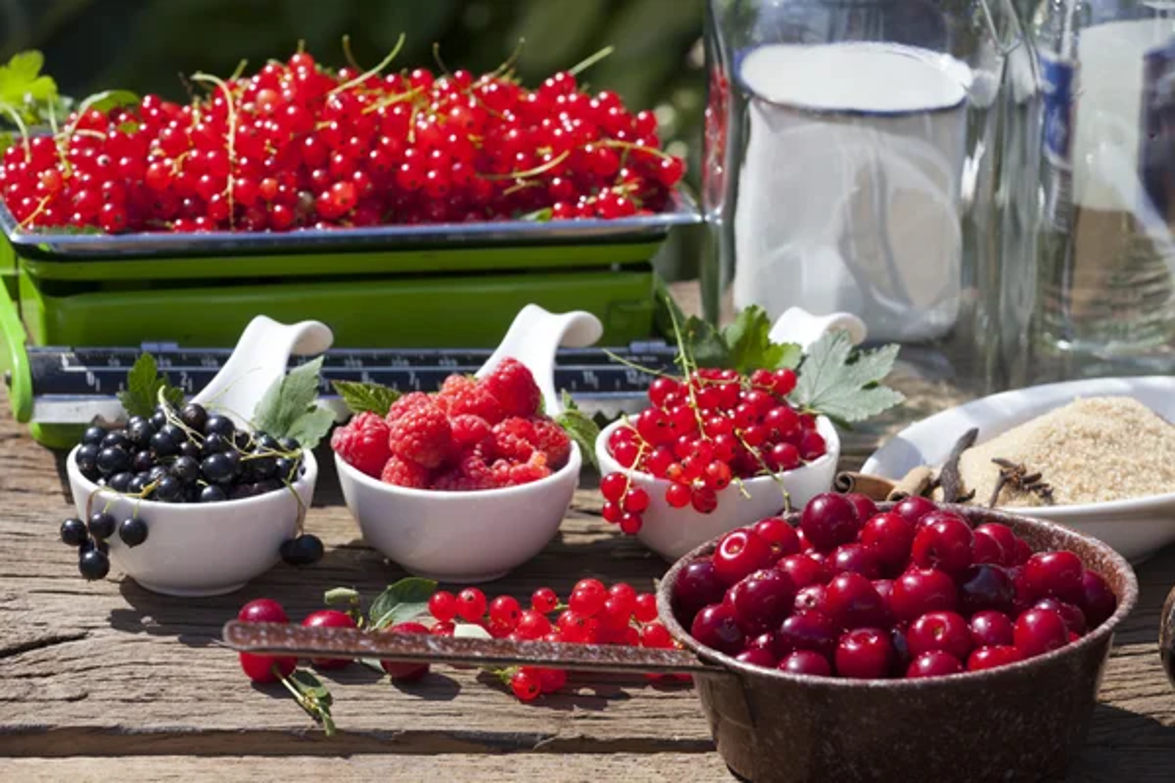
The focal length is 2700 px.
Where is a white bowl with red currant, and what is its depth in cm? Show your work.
Position in the image: (741, 429)
Opposite edges: (608, 519), (862, 335)
Size in pixels = sqrt((862 - 608)**2 + (519 - 335)**2) = 314 px
Actual size ~ 10.7 cm
Depth = focal length * actual size / size in pixels = 2700 * 10.7 / 314 = 92.0 cm
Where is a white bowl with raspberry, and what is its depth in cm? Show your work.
Position in the image: (469, 460)
Opposite edges: (384, 554), (598, 322)
Size in pixels = sqrt((598 - 384)**2 + (554 - 322)**2) = 316 px
Actual size ~ 10.5 cm
Depth = focal length * actual size / size in pixels = 2700 * 10.5 / 316 = 89.7 cm
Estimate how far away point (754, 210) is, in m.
1.073
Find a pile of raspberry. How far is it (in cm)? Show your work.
Position in the image: (459, 435)
Opposite edges: (333, 447), (559, 425)
Size in pixels = sqrt((559 - 333)**2 + (447 - 425)**2) = 227 px
Actual size ~ 7.6 cm
Depth = focal length * actual size / size in pixels = 2700 * 7.6 / 227 = 90.4 cm
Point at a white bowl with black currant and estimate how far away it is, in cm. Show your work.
Position in the image: (204, 472)
Opposite edges: (87, 578), (328, 345)
Size in pixels = sqrt((328 - 87)**2 + (578 - 345)**2) = 335 px
Actual size ~ 11.1 cm
Depth = focal length * actual size / size in pixels = 2700 * 11.1 / 335 = 89.5 cm
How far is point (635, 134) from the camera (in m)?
1.101
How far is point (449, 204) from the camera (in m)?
1.050
